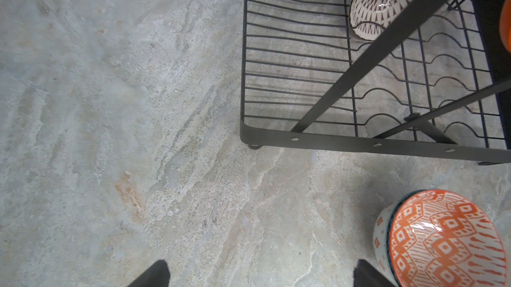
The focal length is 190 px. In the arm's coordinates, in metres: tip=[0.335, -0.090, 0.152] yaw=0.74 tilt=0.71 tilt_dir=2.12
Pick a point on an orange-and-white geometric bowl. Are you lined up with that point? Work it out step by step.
Orange-and-white geometric bowl: at (445, 255)
Spot straight below the gripper: (244, 231)
Error right in the picture ~ 0.236 m
Error up in the picture ~ -0.027 m
Picture right, in the arm's axes = (cos(yaw), sin(yaw)) = (cos(0.74), sin(0.74)) = (0.738, 0.674)
Picture up, in the arm's axes = (-sin(yaw), cos(yaw)) = (-0.674, 0.738)
Move = error right * picture right + error up * picture up = 0.236 * (0.738, 0.674) + (-0.027) * (-0.674, 0.738) = (0.192, 0.139) m
Target = tip + move = (0.335, -0.090) + (0.192, 0.139) = (0.527, 0.049) m
Distance to move = sqrt(0.192**2 + 0.139**2) = 0.237 m
Lined up (within 0.02 m)? 0.237 >= 0.02, so no
